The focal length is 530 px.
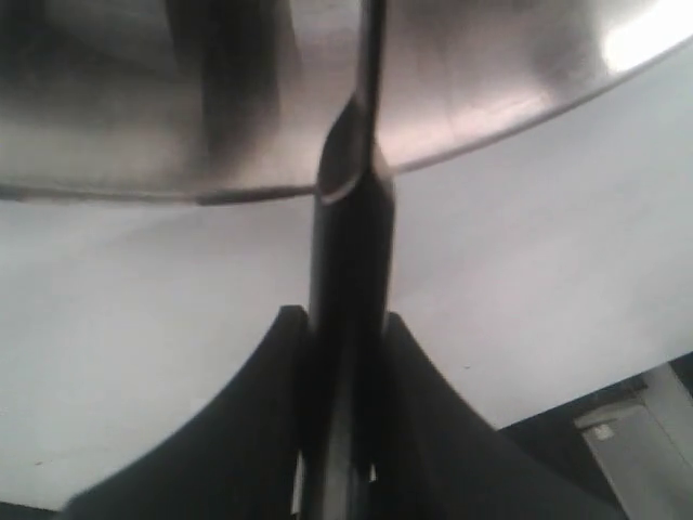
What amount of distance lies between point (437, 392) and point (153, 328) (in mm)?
110

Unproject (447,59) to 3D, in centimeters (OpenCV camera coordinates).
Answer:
(2.4, -4.1, 12.4)

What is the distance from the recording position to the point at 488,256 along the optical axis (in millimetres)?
197

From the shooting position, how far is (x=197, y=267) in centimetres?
15.1

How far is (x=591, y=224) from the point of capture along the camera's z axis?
202 millimetres

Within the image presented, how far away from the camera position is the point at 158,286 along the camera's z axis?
0.151m

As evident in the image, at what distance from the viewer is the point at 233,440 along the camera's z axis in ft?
0.227

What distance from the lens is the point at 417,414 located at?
77 mm

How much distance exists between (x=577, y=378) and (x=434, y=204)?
27.8 cm

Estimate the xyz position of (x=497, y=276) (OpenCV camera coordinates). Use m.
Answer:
(0.060, 0.015, 0.210)

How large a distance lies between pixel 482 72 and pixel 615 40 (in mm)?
37

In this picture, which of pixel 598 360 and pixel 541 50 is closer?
pixel 541 50

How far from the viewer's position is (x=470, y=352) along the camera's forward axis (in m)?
0.262

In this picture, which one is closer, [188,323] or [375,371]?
[375,371]

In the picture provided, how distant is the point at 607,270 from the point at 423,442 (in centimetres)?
19.9

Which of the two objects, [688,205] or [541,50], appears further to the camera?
[688,205]

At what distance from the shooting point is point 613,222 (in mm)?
206
